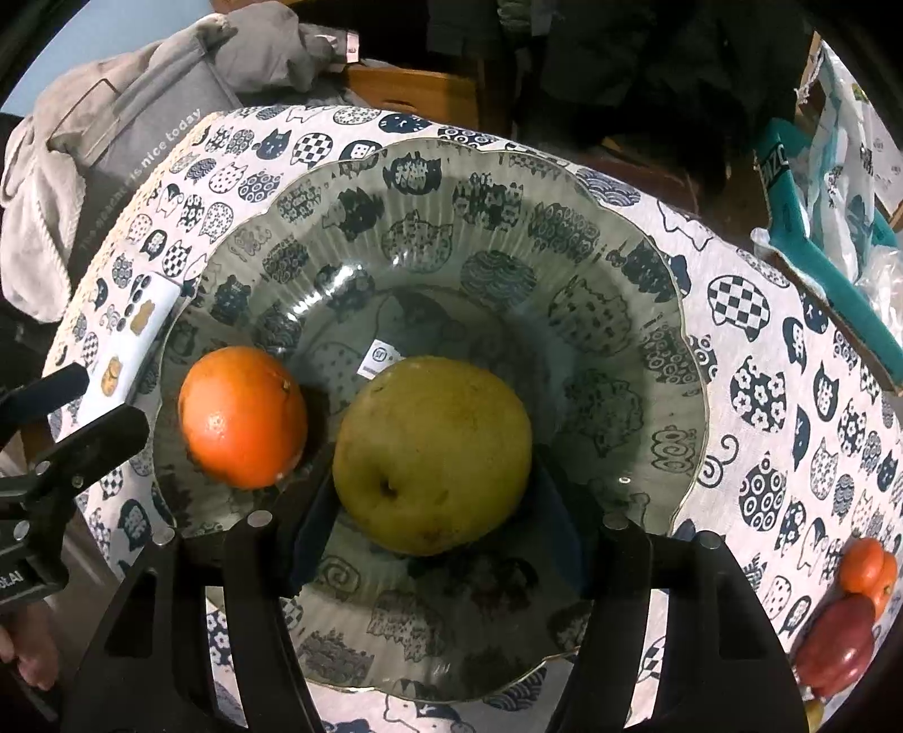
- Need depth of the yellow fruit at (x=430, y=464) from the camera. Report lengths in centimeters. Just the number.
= 8.5
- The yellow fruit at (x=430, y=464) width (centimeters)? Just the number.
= 5.6
